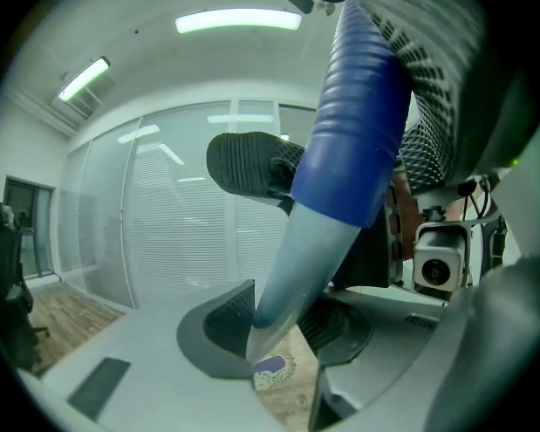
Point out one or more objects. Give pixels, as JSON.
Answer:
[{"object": "blue grip", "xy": [359, 133]}]

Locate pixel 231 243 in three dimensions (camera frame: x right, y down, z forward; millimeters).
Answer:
(-339, 248, 1128)

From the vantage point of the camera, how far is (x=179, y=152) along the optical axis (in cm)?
109.9

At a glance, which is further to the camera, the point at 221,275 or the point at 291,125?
the point at 291,125

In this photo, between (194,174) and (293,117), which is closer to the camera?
(194,174)

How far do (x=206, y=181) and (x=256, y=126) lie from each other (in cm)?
76.4

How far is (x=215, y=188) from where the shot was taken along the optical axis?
3.712 feet

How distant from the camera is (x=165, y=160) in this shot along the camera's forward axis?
107.6 centimetres

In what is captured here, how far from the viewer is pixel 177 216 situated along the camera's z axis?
1072mm

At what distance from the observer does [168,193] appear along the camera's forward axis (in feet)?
3.509

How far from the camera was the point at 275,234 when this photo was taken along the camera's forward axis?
3.889ft

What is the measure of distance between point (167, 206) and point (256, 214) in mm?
848

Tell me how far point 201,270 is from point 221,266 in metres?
0.190

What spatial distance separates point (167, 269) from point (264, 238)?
99.1cm

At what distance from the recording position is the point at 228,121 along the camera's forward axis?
1175 mm

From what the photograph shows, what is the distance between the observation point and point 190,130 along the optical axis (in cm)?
112.4

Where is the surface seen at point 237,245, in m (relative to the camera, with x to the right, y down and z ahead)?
(-0.286, 0.264, 1.135)
